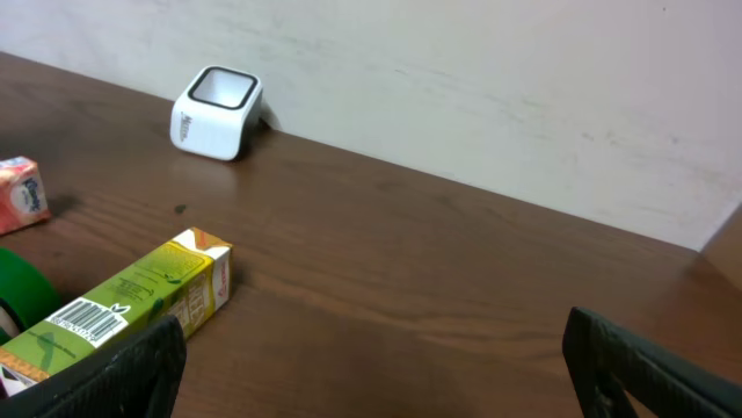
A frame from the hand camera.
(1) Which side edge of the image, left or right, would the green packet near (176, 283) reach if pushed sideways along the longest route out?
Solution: Right
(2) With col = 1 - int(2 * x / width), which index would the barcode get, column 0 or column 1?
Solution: Column 1
